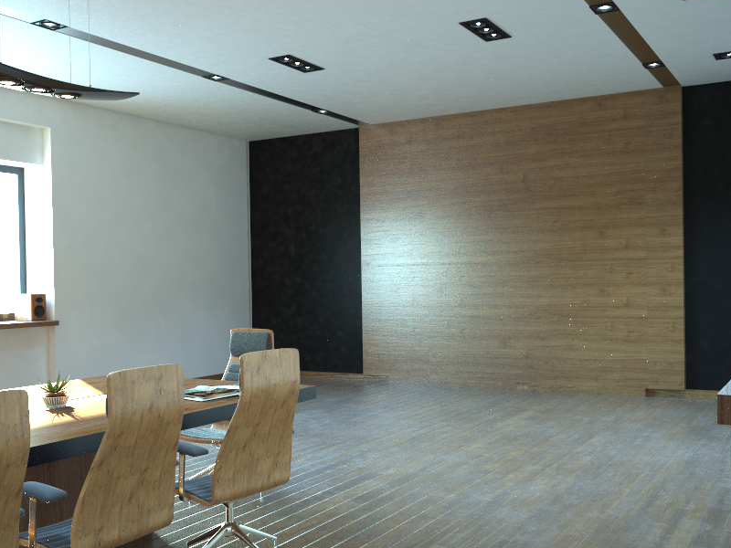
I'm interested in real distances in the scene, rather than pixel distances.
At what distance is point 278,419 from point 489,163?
24.0 feet

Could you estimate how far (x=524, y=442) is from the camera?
7.13 meters

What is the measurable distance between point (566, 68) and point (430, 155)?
2844mm

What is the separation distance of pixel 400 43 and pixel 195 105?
140 inches

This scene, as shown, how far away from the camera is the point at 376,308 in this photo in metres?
11.6

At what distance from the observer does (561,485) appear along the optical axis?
5620 millimetres

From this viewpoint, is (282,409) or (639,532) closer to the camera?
(282,409)

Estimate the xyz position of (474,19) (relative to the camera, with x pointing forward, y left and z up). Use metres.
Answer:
(7.07, -0.95, 2.21)

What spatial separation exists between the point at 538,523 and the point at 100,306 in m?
7.17

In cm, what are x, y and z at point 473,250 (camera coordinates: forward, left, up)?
(1088, -146, 31)

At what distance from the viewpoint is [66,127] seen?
32.6 feet

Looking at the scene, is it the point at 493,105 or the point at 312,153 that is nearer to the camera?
the point at 493,105

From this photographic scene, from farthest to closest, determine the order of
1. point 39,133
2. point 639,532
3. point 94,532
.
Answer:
1. point 39,133
2. point 639,532
3. point 94,532

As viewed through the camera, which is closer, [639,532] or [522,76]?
[639,532]

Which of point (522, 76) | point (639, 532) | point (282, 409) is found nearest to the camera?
point (282, 409)

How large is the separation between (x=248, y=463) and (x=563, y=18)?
4.96 meters

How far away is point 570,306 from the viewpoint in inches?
402

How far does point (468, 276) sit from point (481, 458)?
15.3 ft

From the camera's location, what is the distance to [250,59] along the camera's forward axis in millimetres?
8245

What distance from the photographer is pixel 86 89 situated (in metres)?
4.53

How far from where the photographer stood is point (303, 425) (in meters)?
8.23

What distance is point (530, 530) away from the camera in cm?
463

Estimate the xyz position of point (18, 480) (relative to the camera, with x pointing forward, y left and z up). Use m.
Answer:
(2.70, 1.16, -0.69)
